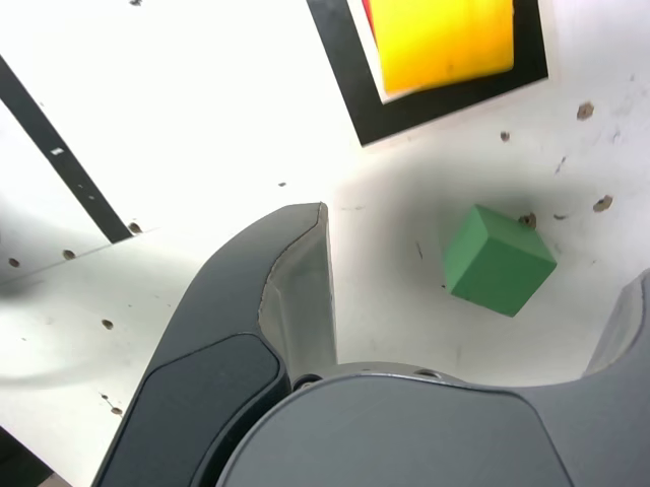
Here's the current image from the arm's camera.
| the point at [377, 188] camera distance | 233 mm |
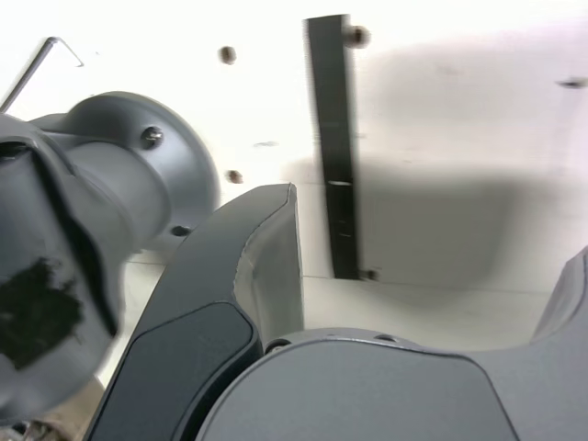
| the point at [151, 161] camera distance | 196 mm |
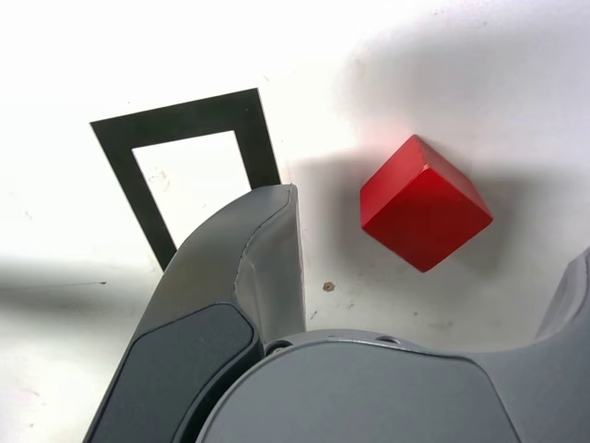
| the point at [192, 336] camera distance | 69 mm |
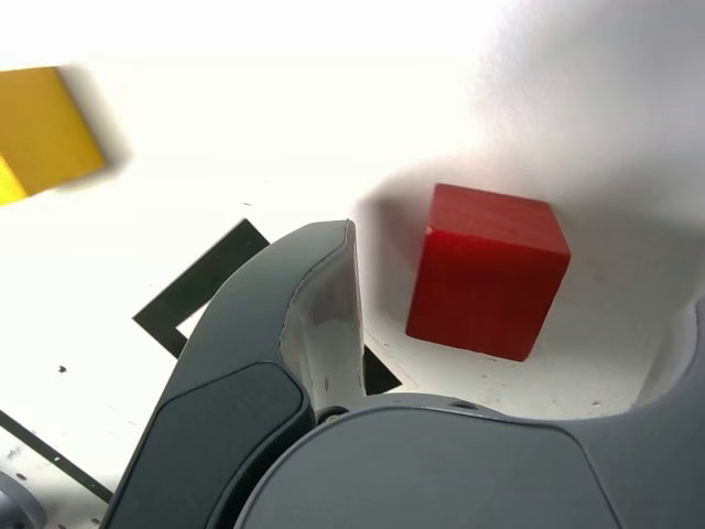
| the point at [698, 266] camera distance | 148 mm |
